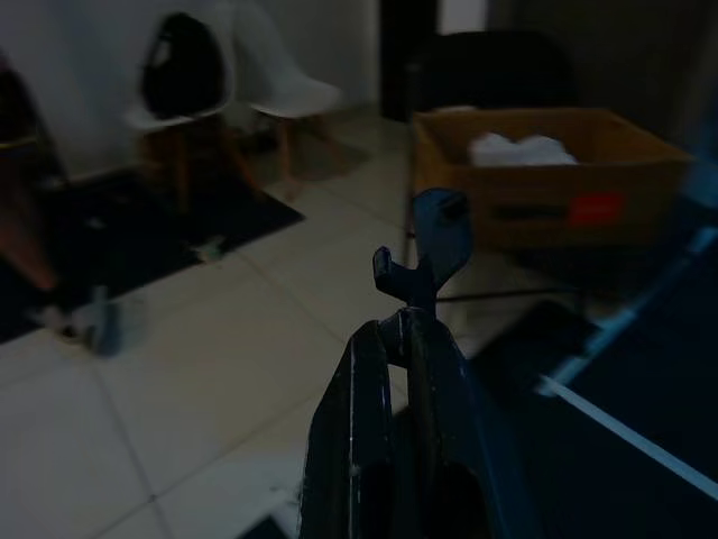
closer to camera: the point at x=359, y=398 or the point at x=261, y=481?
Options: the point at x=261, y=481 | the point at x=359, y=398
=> the point at x=359, y=398
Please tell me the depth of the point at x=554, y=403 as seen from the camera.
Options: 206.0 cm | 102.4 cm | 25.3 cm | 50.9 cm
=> 102.4 cm
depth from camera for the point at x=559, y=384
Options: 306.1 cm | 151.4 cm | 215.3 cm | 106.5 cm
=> 106.5 cm
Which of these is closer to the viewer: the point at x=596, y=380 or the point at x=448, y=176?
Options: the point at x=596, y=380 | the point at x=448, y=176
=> the point at x=448, y=176
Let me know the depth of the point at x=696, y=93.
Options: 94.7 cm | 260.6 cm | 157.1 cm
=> 94.7 cm
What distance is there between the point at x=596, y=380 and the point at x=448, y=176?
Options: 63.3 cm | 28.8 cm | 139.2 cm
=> 63.3 cm
